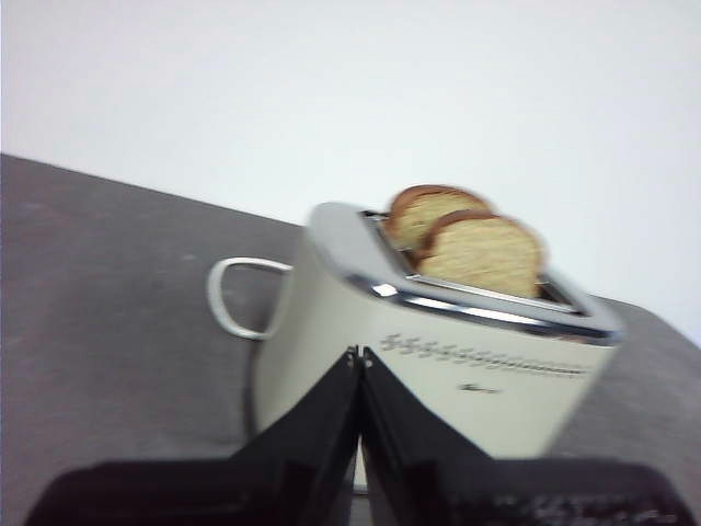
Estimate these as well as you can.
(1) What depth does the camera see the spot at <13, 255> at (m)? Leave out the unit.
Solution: 0.504
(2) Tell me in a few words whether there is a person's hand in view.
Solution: No, no hand is visible.
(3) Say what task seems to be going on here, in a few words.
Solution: Handling bread in a toaster
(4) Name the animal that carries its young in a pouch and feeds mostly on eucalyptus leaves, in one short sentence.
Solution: The koala carries its young in a pouch and eats mostly eucalyptus leaves.
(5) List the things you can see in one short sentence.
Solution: A cream toaster with a shiny metal top holds two slices of bread on a dark grey surface, with a white loop beside it and a black gripper in front.
